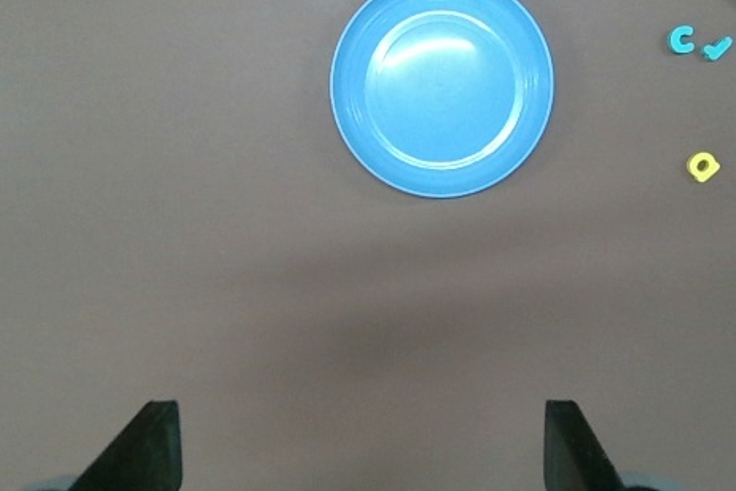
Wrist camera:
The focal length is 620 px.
How much reach is still needed along the approach axis to get level with the blue plate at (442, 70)?
A) 41.1 centimetres B) 24.4 centimetres
A)
In tool terms, how much left/right and up/down until the tool tip points at the blue plate?
A) left 4.5 centimetres and down 12.7 centimetres B) left 4.5 centimetres and up 12.7 centimetres C) right 4.5 centimetres and down 12.7 centimetres D) right 4.5 centimetres and up 12.7 centimetres
D)
